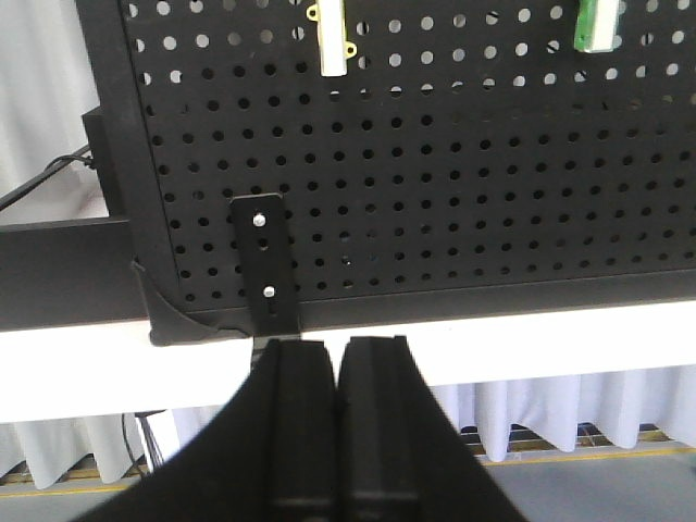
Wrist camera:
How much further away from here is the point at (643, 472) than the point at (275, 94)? 97.1 centimetres
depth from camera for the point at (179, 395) 32.4 centimetres
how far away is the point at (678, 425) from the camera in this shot 128.5 centimetres
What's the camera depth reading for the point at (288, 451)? 7.7 centimetres
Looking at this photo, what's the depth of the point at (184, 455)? 7.3 centimetres
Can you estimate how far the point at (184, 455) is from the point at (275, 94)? 23.3 centimetres
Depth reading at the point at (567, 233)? 31.8 centimetres
